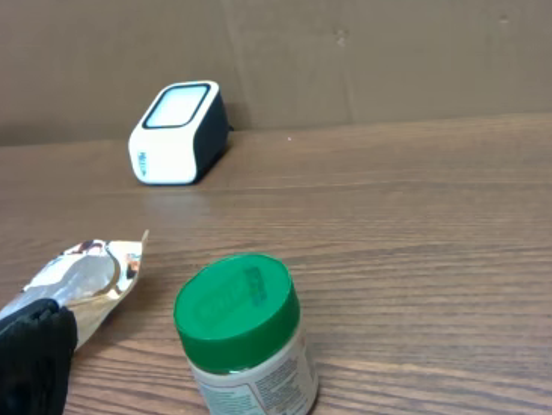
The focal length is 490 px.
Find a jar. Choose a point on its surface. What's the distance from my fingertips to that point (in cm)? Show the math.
Where the fingertips would meet: pixel (325, 327), depth ≈ 9.5 cm
Jar: pixel (237, 305), depth ≈ 25.7 cm
Ahead = object depth - fingertip depth = 25.7 - 9.5 = 16.2 cm
Right of the fingertips ≈ -4.6 cm
Down from the fingertips ≈ 4.8 cm
Straight-line distance = √(ahead² + right² + down²) = √(16.2² + (-4.6)² + 4.8²) = 17.5 cm
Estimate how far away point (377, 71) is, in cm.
62.2
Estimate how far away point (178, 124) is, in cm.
58.1
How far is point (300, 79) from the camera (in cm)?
65.5
